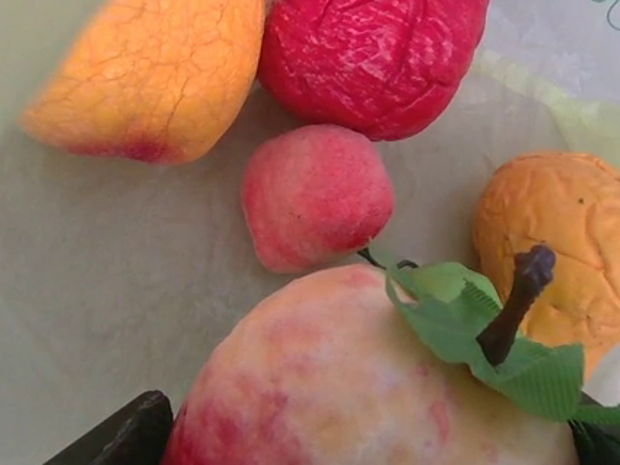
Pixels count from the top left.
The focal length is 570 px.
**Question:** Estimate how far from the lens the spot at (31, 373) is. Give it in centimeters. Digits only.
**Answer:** 15.0

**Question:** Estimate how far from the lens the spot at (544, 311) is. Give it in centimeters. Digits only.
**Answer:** 15.8

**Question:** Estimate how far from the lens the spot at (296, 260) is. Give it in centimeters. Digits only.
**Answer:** 15.1

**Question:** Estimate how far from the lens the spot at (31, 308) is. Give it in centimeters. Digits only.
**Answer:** 15.3

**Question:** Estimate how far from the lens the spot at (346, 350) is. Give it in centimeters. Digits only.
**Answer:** 7.5

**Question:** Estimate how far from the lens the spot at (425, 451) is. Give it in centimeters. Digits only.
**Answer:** 6.8

